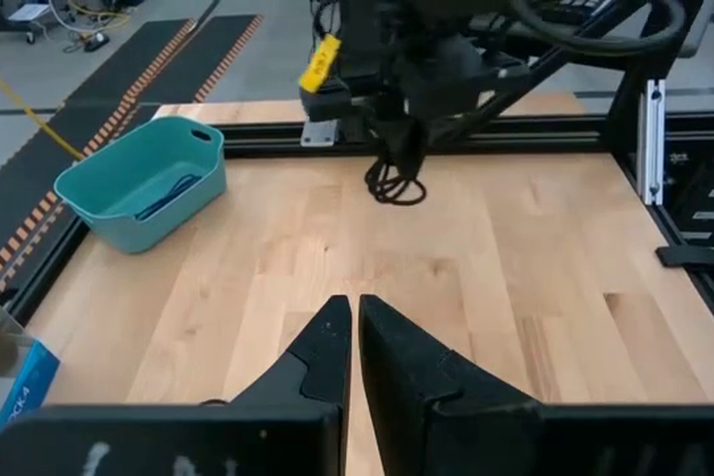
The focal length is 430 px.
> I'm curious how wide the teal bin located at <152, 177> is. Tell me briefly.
Best guess: 20.7 centimetres.
